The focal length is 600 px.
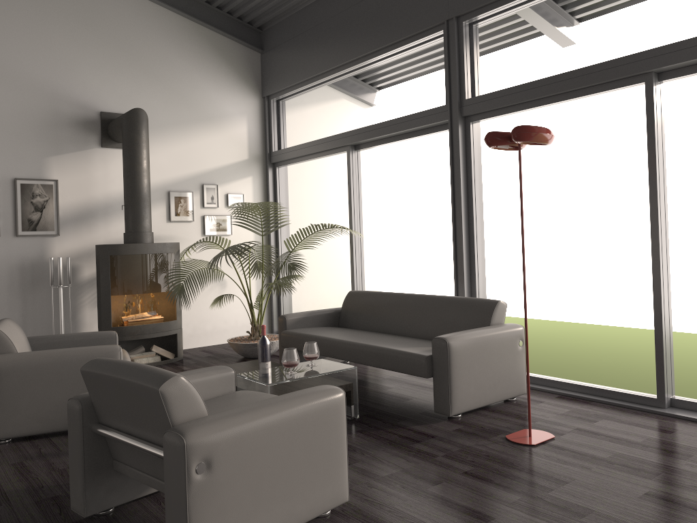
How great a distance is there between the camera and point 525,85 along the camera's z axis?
15.3ft

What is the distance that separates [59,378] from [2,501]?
3.45 ft

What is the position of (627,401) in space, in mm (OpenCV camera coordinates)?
(1910, 1116, 4124)

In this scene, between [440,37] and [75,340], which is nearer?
[75,340]

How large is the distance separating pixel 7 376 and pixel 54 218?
282cm

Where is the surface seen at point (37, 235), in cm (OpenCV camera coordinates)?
(-313, -2, 607)

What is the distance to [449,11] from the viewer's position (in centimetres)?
520

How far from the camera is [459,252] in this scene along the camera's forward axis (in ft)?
17.1

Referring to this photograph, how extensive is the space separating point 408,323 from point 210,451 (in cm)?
305

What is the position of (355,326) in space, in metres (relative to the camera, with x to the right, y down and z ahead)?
(0.07, 0.81, 5.54)

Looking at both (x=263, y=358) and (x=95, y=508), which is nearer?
(x=95, y=508)

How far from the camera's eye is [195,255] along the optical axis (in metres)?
7.13

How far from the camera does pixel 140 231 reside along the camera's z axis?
6.08m

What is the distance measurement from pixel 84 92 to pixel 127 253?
1.87 meters

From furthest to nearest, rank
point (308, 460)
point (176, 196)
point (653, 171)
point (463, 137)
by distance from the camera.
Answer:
point (176, 196) > point (463, 137) > point (653, 171) > point (308, 460)

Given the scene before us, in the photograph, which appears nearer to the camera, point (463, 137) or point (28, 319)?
point (463, 137)

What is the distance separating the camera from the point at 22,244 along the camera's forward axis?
6.01m

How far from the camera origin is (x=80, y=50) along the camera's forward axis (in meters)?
6.40

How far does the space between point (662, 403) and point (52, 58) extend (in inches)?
249

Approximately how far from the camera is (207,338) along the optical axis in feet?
23.6

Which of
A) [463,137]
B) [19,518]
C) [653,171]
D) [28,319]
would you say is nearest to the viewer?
[19,518]

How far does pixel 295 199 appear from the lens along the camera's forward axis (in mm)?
8015

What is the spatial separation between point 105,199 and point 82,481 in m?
4.44
